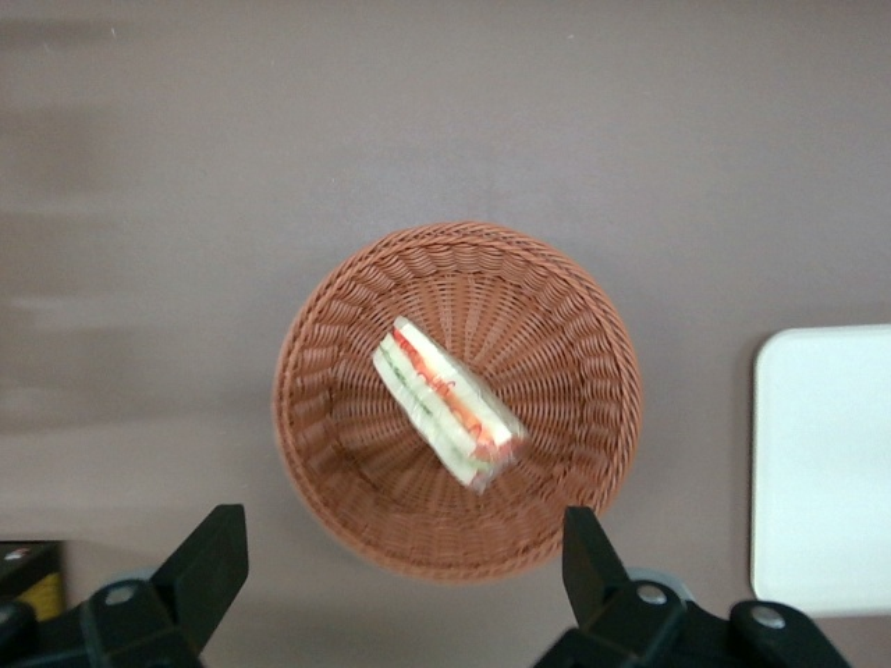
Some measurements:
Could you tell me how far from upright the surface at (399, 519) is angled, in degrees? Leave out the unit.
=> 38
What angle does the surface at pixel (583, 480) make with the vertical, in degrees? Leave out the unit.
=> 28
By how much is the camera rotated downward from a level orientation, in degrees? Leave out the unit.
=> 85
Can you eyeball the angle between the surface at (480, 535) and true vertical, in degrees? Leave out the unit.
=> 40
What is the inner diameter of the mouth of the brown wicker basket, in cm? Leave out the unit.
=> 27.3
